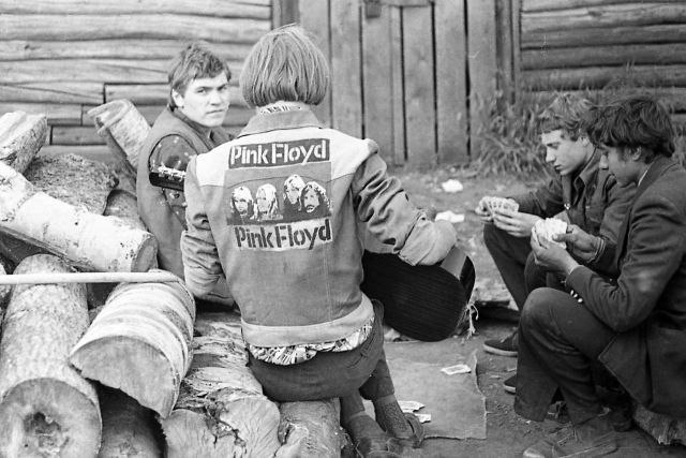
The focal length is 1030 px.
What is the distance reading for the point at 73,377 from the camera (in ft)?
11.9

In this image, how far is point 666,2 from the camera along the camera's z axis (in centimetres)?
878

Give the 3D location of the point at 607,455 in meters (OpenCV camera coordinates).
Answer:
(1.21, 1.03, 4.73)

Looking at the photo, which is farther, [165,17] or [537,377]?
[165,17]

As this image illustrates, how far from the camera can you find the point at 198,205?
13.7 ft

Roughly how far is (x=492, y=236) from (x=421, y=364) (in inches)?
34.1

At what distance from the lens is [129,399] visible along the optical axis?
3.99m

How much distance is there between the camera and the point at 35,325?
398cm

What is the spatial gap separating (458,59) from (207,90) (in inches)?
166

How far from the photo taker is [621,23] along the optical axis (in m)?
8.84

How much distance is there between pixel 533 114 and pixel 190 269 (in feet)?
16.9

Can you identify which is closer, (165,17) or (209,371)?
(209,371)

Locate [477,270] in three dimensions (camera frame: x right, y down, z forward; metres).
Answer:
(0.95, 0.29, 7.29)

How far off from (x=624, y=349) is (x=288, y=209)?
1617 millimetres

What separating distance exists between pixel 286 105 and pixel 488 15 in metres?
5.33

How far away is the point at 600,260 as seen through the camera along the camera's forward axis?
4.89m

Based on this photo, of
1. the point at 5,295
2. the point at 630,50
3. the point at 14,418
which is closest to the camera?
the point at 14,418

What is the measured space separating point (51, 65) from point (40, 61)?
112 mm

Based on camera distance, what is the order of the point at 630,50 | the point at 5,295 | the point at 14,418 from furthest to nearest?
the point at 630,50, the point at 5,295, the point at 14,418

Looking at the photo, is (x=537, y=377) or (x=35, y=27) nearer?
(x=537, y=377)

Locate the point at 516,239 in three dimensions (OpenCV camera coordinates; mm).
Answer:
(961, 60, 5742)

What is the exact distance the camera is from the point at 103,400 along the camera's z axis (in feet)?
13.0

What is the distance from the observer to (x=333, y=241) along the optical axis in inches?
162
